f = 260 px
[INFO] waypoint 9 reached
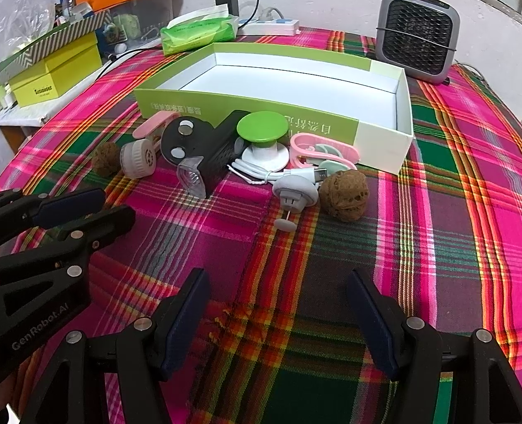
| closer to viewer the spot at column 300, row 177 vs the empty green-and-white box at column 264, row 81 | the spot at column 300, row 177 |
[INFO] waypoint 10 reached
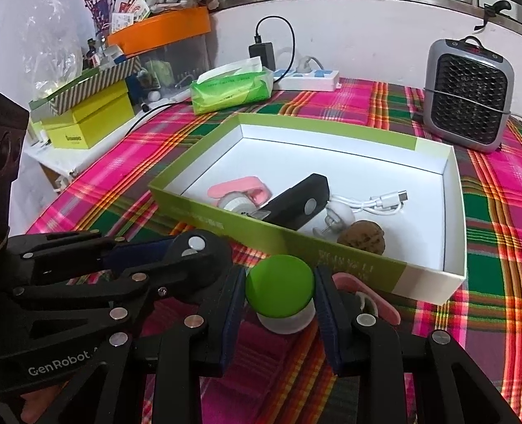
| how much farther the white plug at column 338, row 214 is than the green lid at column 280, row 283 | 5.1cm |
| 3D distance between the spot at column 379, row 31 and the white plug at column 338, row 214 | 48.3cm |
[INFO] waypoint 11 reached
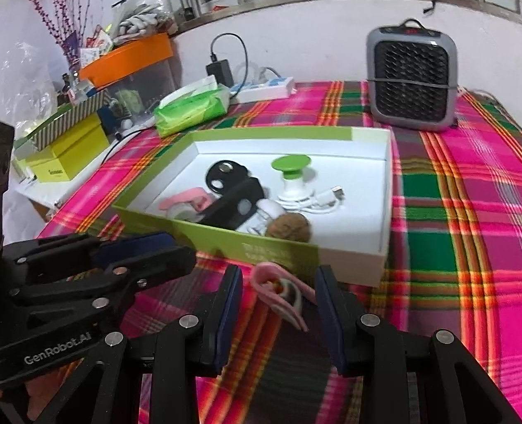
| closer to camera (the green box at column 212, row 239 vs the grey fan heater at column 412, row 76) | the green box |
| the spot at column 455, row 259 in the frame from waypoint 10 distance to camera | 12.2cm |
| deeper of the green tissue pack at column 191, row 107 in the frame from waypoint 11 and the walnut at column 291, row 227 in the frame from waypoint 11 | the green tissue pack |
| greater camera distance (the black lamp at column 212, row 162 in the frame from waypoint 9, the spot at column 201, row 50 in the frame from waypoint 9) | the spot at column 201, row 50 in the frame from waypoint 9 |
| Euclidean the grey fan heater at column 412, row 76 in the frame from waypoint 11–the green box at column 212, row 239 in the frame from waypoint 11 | 28.0cm |
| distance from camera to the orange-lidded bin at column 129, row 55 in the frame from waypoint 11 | 46.1cm |
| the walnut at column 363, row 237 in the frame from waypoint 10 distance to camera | 14.4cm |
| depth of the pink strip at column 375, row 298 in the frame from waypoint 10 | 12.5cm |
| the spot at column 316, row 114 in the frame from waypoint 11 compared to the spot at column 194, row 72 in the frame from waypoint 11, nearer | the spot at column 316, row 114 in the frame from waypoint 11 |
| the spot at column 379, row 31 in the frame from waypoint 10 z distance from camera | 39.2cm |
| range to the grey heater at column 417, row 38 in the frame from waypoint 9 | 23.7cm |
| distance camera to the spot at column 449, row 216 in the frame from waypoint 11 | 16.4cm |
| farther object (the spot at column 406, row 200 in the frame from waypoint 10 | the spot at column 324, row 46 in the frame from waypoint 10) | the spot at column 324, row 46 in the frame from waypoint 10 |
